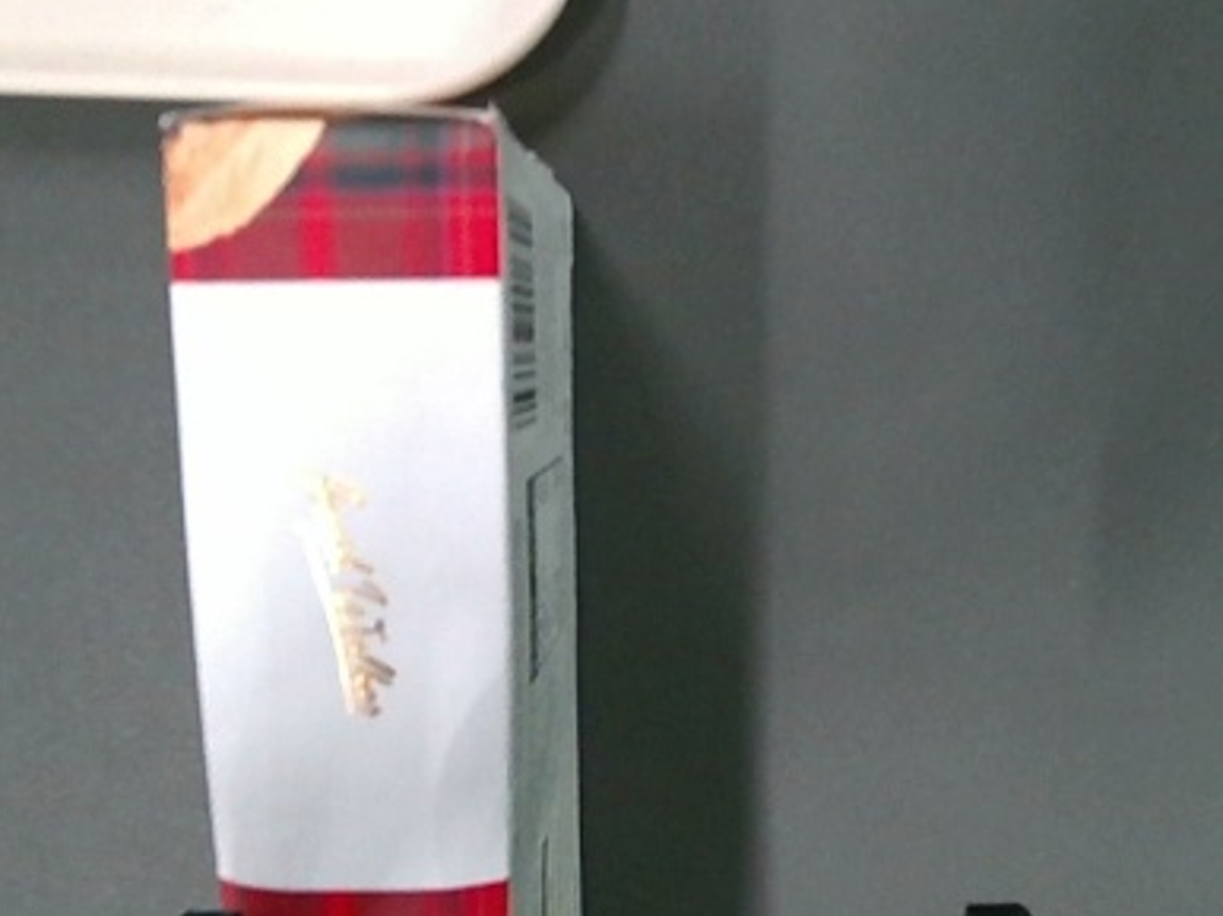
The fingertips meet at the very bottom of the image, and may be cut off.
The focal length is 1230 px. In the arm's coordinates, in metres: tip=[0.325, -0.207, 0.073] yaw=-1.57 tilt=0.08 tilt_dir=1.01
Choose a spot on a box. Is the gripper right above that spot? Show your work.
Box: pixel (369, 657)
Spot straight below the gripper: (647, 744)
Offset right in the image ≈ -0.025 m
Offset up in the image ≈ 0.038 m
Image right, in the arm's axes = (cos(yaw), sin(yaw)) = (cos(-1.57), sin(-1.57)) = (0.001, -1.000)
Image up, in the arm's axes = (-sin(yaw), cos(yaw)) = (1.000, 0.001)
Move = offset right × image right + offset up × image up = -0.025 × (0.001, -1.000) + 0.038 × (1.000, 0.001) = (0.038, 0.025) m
Goal = tip + move = (0.325, -0.207) + (0.038, 0.025) = (0.363, -0.182) m
Distance to move = √(0.038² + 0.025²) = 0.045 m
Lined up (within 0.02 m)? 0.045 ≥ 0.02, so no
